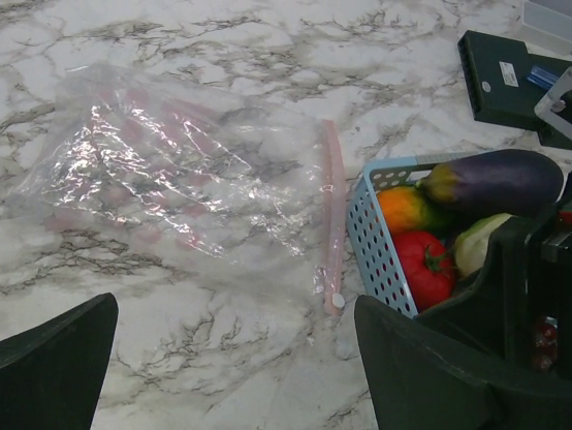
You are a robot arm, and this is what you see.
Which one, the blue basket at (x=381, y=271) or the bag at (x=219, y=183), is farther from the gripper's fingertips? The bag
The food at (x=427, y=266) moves left: farther from gripper? Answer yes or no. No
If the gripper travels 20 cm the way it's pointing, do its fingertips stop short of the point level with the food? Answer yes or no. No
